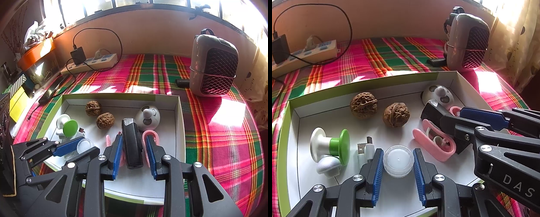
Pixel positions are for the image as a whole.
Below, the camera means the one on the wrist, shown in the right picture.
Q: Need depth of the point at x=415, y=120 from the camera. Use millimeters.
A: 161 millimeters
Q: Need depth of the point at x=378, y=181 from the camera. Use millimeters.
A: 81 millimeters
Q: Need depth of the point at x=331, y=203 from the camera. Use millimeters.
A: 56 millimeters
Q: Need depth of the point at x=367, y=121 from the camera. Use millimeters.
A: 149 millimeters
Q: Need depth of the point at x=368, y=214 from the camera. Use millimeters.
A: 83 millimeters
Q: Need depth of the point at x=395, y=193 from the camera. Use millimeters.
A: 101 millimeters
